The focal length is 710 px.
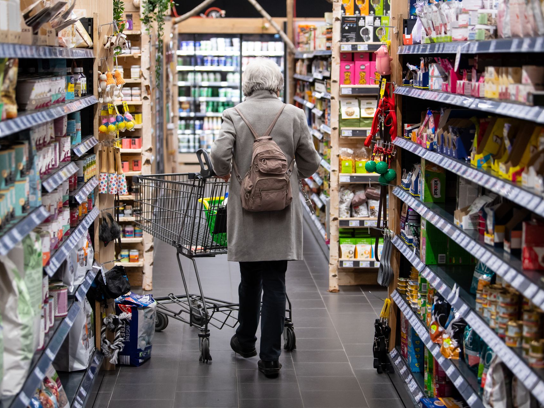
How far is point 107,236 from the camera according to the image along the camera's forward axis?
465cm

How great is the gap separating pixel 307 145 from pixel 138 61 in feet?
9.64

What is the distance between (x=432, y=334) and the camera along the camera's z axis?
11.7 feet

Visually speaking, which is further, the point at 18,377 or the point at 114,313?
the point at 114,313

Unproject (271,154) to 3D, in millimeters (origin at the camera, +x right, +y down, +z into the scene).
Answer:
(-2, -288, 4109)

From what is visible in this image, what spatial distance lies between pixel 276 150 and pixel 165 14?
4756 mm

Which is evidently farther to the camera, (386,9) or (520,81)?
(386,9)

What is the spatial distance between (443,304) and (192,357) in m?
1.91

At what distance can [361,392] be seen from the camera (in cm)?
425

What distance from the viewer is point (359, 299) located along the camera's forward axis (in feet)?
20.6

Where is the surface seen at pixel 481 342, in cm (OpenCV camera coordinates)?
(94, 62, 318)

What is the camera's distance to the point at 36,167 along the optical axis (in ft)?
9.40

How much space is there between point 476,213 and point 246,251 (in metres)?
1.54

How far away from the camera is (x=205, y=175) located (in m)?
4.41

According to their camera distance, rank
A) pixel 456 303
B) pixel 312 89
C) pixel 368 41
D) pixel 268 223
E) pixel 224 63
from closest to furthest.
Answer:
pixel 456 303, pixel 268 223, pixel 368 41, pixel 312 89, pixel 224 63

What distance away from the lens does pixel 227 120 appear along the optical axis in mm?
4268

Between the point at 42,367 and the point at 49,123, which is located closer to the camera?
the point at 42,367

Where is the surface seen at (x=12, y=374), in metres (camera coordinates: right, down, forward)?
(-0.90, 0.59, 2.45)

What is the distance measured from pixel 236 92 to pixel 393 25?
958 centimetres

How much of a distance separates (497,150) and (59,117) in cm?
209

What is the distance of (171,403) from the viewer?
404cm

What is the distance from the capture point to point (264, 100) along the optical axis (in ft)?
14.1

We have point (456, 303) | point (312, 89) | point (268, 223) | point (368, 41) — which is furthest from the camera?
point (312, 89)
